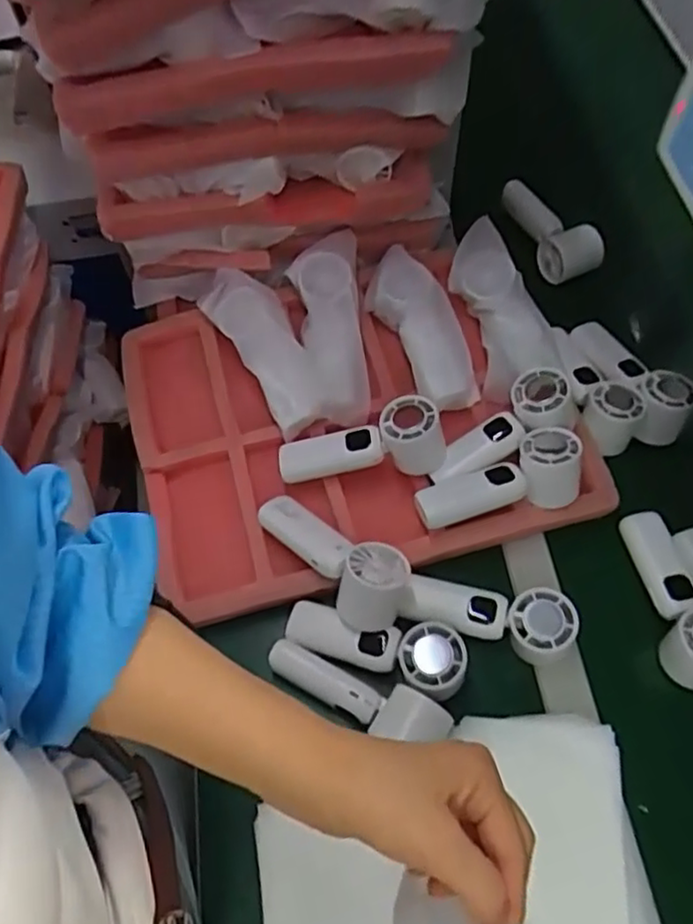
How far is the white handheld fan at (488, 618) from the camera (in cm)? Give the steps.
Opposite edges: (409, 578), (576, 639)
True size: about 15.3 cm
Apparent size = sqrt((576 - 409)^2 + (639 - 578)^2) = 178 px
Focal length: about 660 px
Depth = focal length * true size / apparent size = 660 * 15.3 / 178 = 56.7 cm
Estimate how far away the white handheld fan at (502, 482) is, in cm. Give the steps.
Opposite edges: (415, 493), (581, 464)
True size: about 15.4 cm
Apparent size = sqrt((581 - 415)^2 + (493 - 464)^2) = 169 px
Depth = focal length * true size / apparent size = 660 * 15.4 / 169 = 60.1 cm
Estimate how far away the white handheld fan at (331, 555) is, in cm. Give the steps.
Opposite edges: (259, 522), (405, 593)
True size: about 14.0 cm
Apparent size = sqrt((405 - 259)^2 + (593 - 522)^2) = 162 px
Depth = focal length * true size / apparent size = 660 * 14.0 / 162 = 57.0 cm
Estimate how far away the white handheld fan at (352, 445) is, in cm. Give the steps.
Opposite edges: (278, 451), (444, 439)
True size: about 15.7 cm
Apparent size = sqrt((444 - 278)^2 + (451 - 439)^2) = 166 px
Depth = focal length * true size / apparent size = 660 * 15.7 / 166 = 62.4 cm
